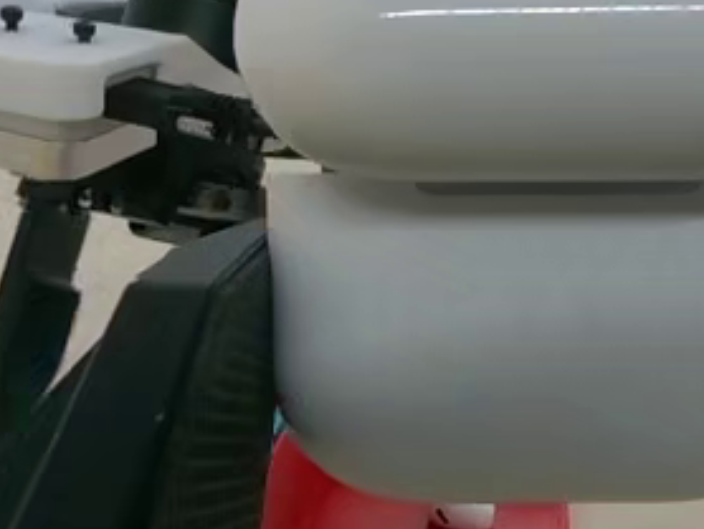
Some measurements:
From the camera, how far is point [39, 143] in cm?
Approximately 22 cm

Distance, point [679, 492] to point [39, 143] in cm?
Approximately 17 cm

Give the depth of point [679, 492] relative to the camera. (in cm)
Approximately 9 cm

